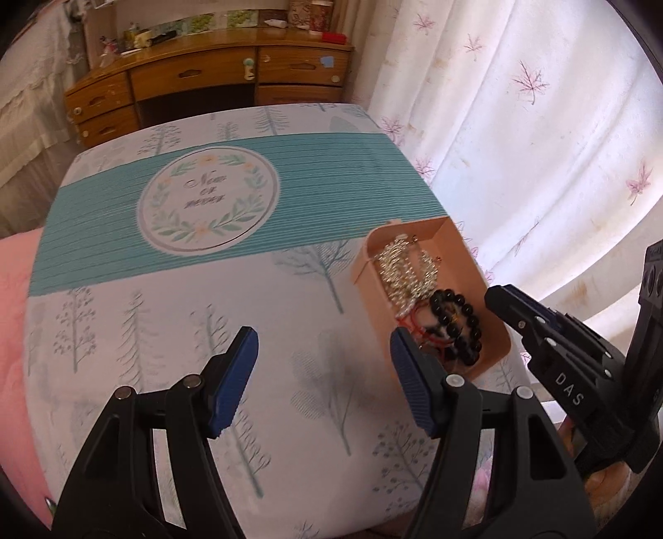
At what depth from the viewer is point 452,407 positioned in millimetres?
62

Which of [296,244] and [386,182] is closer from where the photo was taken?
[296,244]

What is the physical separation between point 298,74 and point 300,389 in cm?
98.4

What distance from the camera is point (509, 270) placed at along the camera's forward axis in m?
0.337

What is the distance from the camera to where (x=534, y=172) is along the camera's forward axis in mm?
291

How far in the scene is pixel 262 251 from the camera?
276 millimetres

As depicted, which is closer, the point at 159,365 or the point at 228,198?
the point at 159,365

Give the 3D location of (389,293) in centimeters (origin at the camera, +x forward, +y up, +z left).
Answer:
(26.3, -3.4, -6.8)

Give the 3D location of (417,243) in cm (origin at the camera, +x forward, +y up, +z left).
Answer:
(28.6, 2.1, -10.8)

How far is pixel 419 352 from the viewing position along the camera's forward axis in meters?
0.092

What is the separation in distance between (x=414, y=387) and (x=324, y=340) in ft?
0.526

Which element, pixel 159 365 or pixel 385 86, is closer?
pixel 159 365

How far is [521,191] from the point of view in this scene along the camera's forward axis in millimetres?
328

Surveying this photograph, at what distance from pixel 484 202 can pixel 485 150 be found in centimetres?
10.1

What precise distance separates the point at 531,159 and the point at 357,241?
0.325 meters

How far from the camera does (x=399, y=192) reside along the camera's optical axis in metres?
0.363

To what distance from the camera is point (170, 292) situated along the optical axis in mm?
232
